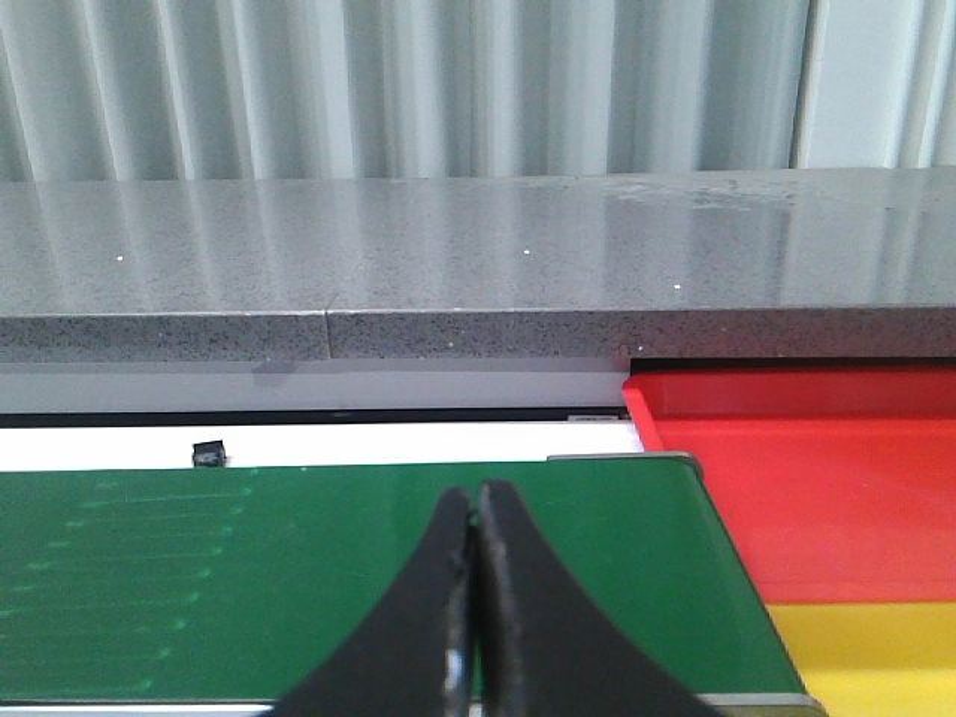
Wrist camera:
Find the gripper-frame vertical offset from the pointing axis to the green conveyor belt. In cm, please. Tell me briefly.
12.7 centimeters down relative to the gripper axis.

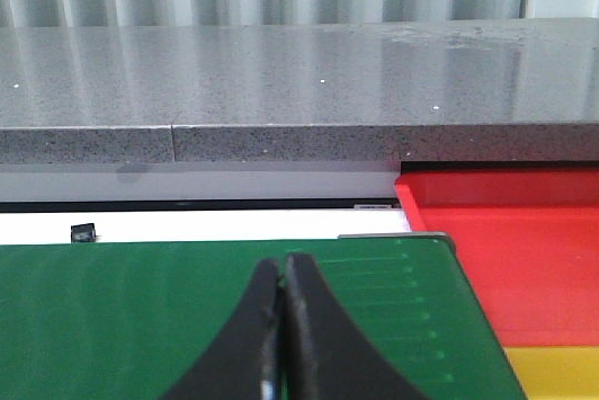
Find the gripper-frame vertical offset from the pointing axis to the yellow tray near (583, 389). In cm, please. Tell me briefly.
17.6 centimeters down relative to the gripper axis.

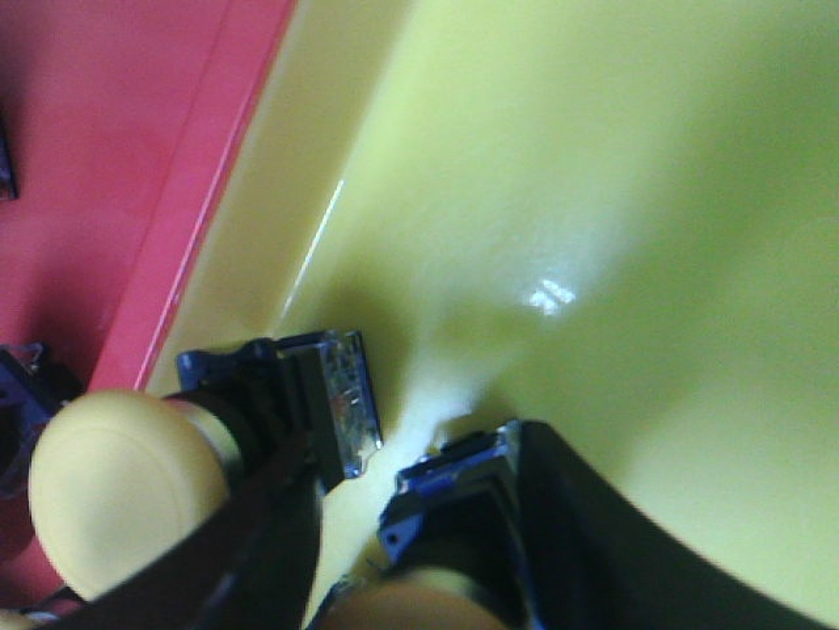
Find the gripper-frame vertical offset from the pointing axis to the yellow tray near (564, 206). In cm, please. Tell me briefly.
3.8 centimeters up relative to the gripper axis.

